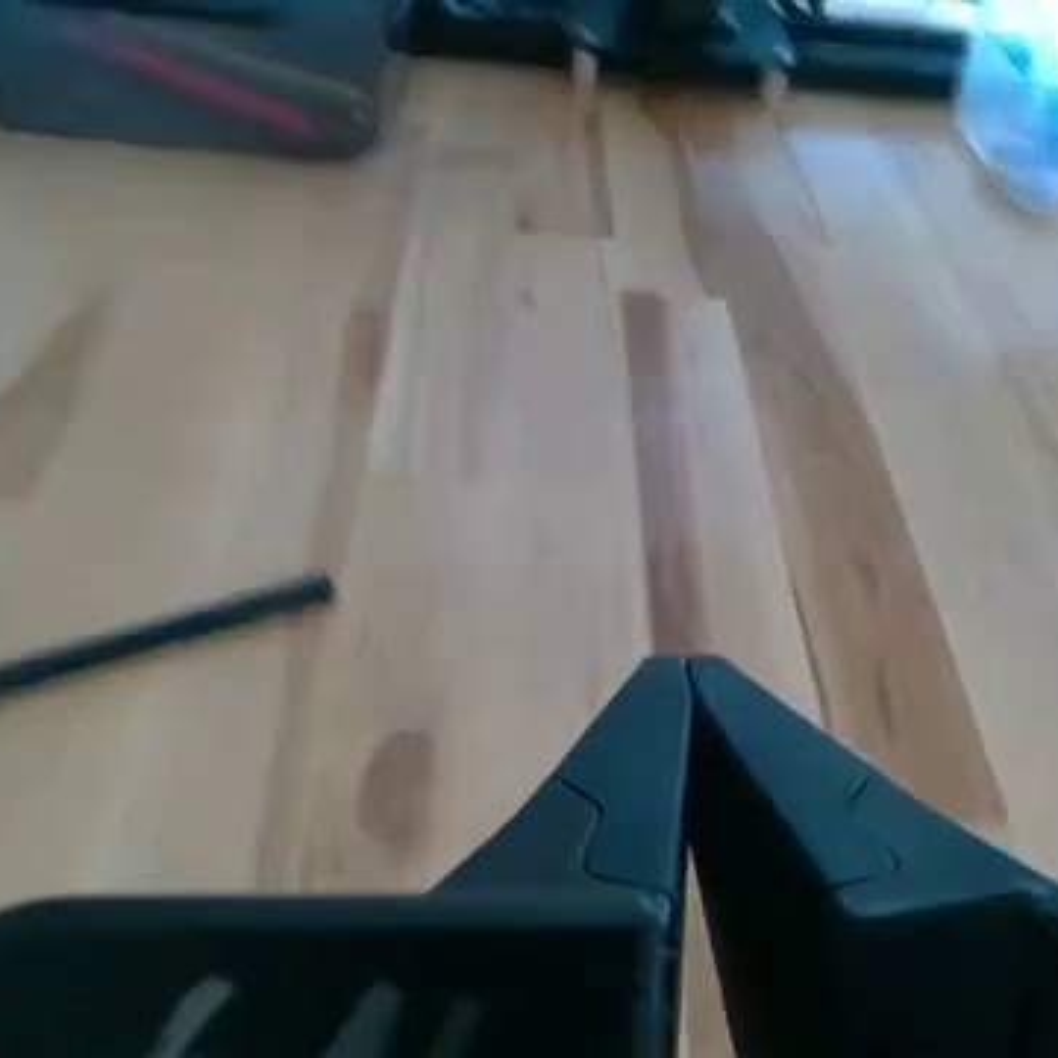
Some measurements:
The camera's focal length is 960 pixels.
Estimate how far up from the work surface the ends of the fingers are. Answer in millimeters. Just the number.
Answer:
122
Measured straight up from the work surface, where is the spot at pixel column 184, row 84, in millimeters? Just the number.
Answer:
31
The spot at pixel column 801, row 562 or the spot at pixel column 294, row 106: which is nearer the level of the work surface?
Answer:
spot at pixel column 801, row 562
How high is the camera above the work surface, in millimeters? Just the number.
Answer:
212
